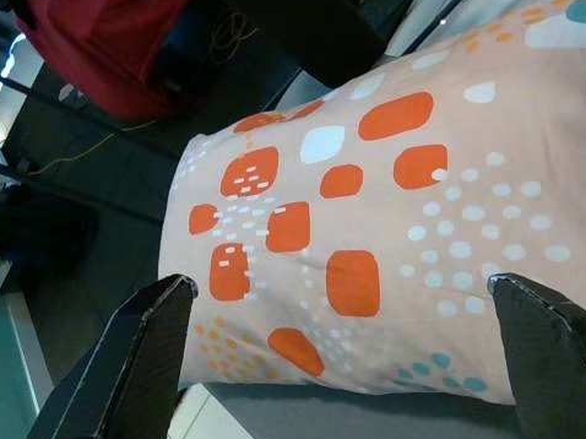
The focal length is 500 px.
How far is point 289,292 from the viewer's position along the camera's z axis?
52.7 centimetres

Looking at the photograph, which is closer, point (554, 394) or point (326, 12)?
point (554, 394)

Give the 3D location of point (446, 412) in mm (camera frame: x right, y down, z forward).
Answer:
(165, 206, 530)

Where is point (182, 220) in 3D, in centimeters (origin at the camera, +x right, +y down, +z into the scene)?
(-15.1, 0.1, 70.3)

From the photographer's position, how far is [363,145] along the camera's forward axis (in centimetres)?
52.1

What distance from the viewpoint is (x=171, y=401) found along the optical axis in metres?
0.096

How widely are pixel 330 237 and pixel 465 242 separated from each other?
137 millimetres

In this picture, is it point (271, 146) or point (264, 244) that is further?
point (271, 146)

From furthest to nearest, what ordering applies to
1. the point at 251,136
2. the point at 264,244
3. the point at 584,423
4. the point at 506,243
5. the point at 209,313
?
the point at 251,136, the point at 209,313, the point at 264,244, the point at 506,243, the point at 584,423

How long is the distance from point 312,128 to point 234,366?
30.3cm

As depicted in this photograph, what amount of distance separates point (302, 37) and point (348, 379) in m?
0.472

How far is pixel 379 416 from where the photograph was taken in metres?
0.578

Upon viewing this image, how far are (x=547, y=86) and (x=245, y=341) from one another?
403 mm

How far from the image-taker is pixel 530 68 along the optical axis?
0.450 meters

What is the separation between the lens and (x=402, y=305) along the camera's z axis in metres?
0.439

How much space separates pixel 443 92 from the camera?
0.488 metres

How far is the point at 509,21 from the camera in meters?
0.503

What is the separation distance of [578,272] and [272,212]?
12.31 inches

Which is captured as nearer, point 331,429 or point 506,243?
point 506,243

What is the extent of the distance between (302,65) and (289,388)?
0.466 metres

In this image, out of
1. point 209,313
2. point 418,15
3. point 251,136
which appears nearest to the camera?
point 209,313

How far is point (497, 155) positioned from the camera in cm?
42.4

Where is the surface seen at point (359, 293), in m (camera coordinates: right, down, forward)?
(0.063, 0.069, 0.469)
